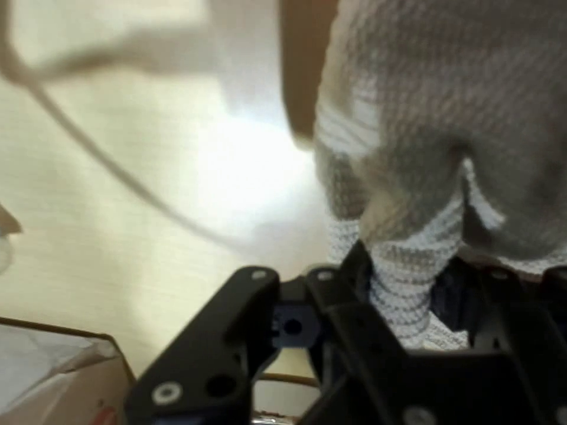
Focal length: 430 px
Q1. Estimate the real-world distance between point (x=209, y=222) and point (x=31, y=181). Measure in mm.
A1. 70

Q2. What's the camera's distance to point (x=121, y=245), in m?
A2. 0.197

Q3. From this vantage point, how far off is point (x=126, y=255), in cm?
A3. 20.2

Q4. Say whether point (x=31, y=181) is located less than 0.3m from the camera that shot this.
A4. yep

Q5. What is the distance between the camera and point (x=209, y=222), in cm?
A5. 18.1

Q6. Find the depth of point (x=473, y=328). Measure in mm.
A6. 96

